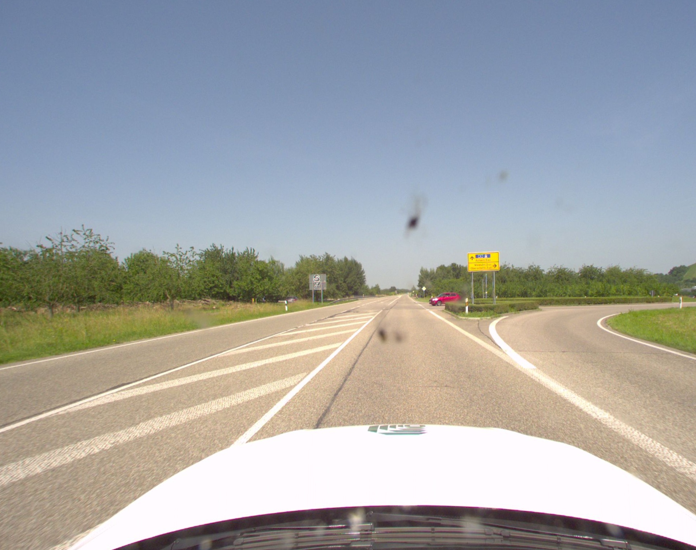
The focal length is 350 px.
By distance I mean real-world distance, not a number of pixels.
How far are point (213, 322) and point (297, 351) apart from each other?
11.4 meters

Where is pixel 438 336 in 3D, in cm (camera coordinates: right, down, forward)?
(321, 211, 1196)

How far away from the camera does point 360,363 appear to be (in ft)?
25.3

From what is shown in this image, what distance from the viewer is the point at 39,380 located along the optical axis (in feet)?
24.4

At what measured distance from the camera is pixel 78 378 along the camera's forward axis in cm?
741

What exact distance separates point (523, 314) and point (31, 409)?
23.0 metres

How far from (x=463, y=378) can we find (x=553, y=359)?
9.22 ft

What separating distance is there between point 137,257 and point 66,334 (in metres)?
36.3

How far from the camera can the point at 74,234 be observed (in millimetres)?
33953

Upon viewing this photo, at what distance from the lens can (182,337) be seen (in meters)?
14.1

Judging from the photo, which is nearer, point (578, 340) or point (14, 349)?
point (578, 340)

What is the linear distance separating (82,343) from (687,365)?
16.1 meters

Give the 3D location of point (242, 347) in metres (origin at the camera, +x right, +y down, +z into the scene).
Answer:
(-3.00, 2.11, 10.70)

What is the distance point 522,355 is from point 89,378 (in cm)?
899

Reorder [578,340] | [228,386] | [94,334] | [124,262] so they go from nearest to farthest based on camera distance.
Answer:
1. [228,386]
2. [578,340]
3. [94,334]
4. [124,262]

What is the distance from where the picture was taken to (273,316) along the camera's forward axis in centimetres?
2636

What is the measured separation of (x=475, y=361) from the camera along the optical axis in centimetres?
732

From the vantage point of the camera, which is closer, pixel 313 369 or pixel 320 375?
pixel 320 375

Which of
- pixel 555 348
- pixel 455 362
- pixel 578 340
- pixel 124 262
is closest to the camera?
pixel 455 362

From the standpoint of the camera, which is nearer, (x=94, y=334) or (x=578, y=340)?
(x=578, y=340)

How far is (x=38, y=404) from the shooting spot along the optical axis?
5566mm

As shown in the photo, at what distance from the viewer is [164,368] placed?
8.09m

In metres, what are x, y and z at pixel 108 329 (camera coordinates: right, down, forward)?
(-9.77, 2.27, 15.94)
